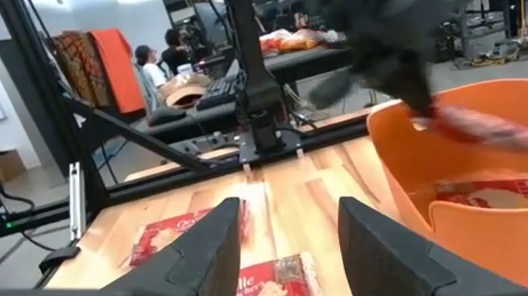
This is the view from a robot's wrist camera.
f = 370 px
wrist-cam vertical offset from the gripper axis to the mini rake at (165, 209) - not in view
